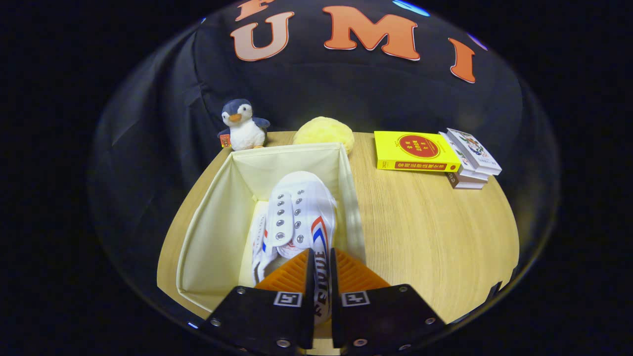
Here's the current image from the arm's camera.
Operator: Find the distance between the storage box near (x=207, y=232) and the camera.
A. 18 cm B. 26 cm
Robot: A
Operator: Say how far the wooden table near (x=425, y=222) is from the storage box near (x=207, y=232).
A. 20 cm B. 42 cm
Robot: B
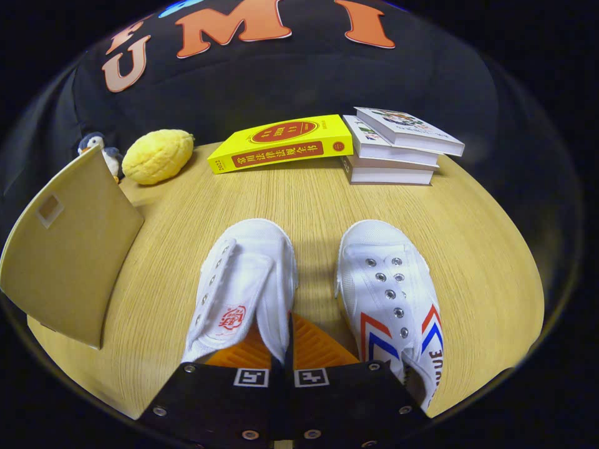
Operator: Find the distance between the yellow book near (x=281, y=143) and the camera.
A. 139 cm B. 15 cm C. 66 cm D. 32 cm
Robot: D
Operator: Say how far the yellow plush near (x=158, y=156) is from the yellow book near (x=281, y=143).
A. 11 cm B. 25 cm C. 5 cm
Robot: B
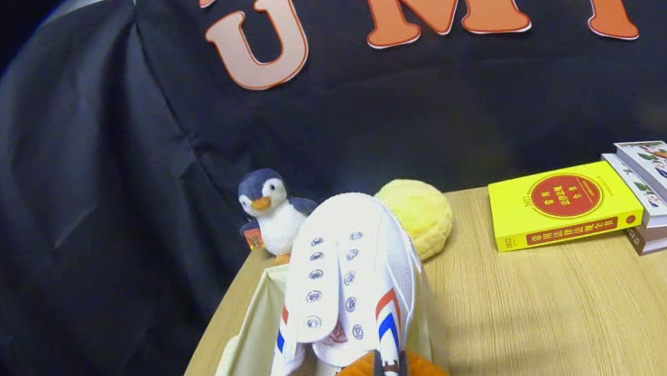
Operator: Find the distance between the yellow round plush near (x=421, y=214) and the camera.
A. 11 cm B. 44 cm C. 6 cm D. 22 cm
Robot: B
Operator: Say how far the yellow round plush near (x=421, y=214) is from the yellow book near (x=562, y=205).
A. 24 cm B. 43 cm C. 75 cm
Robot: A
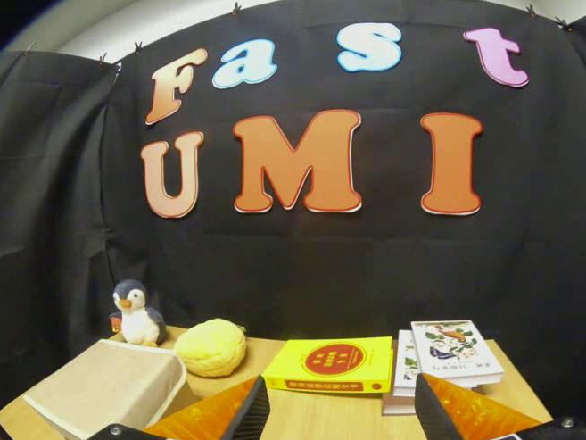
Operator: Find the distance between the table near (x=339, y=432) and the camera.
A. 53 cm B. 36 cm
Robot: B
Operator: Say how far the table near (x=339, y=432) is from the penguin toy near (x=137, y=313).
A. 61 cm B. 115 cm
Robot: A
